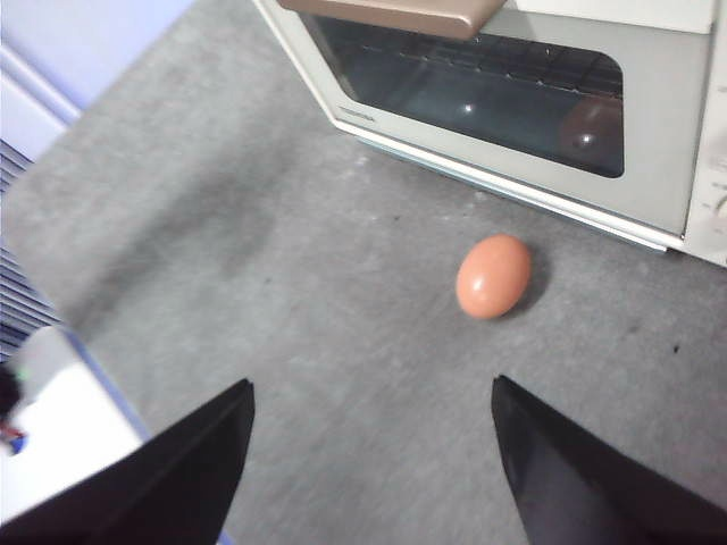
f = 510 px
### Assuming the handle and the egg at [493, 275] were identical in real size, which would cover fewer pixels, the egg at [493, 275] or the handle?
the egg

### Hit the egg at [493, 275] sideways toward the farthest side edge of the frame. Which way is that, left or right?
left

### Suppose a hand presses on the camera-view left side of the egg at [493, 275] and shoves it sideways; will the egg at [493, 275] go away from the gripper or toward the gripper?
away from the gripper

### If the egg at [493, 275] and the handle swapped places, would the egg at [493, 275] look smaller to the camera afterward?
no

